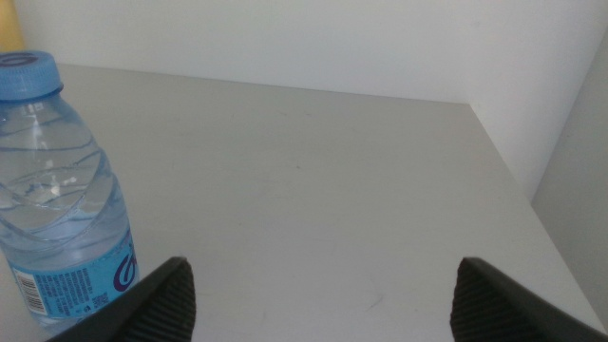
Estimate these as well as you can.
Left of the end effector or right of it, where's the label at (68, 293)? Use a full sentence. To bring the tool in line with the label at (68, 293), nudge it left.
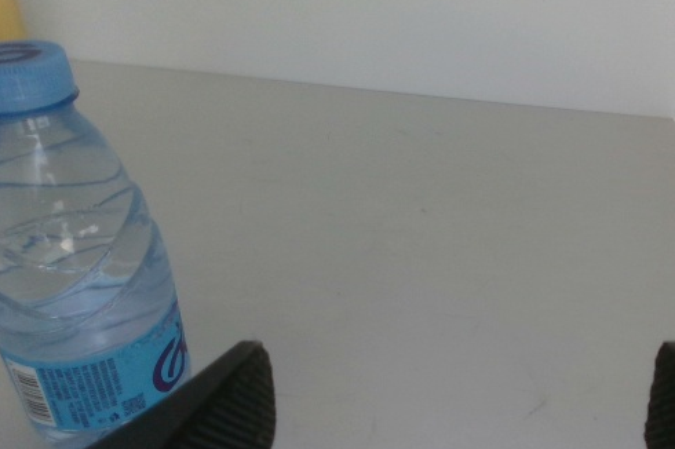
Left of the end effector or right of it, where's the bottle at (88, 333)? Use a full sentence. To bring the tool in line with the bottle at (88, 333), nudge it left.
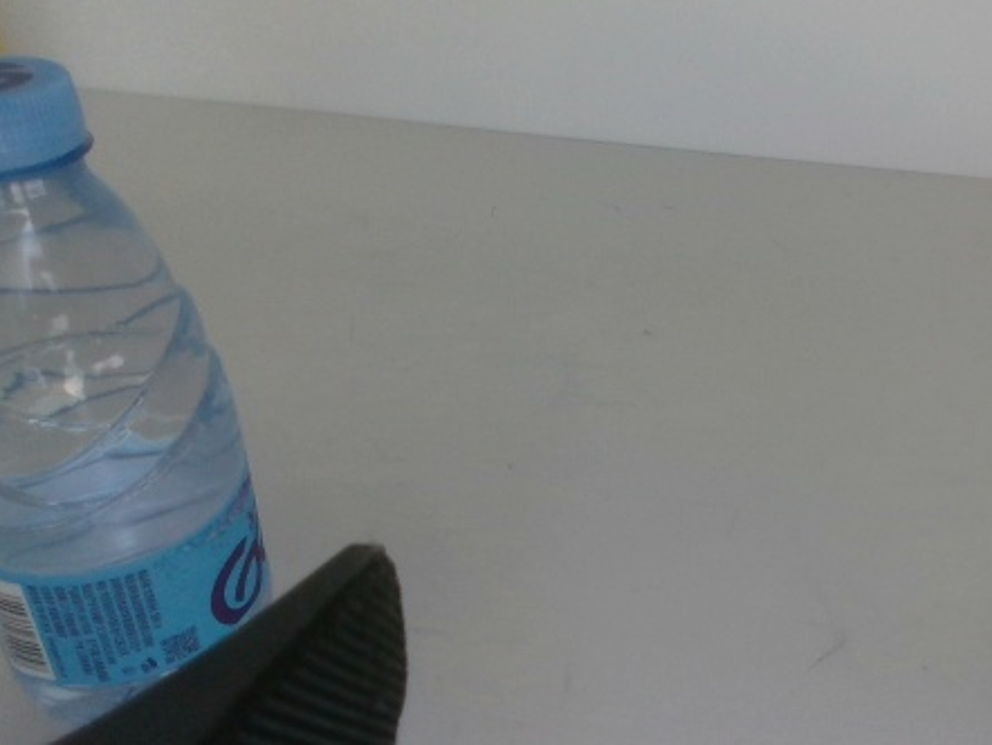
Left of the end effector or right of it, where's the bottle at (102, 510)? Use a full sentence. To bring the tool in line with the bottle at (102, 510), nudge it left.
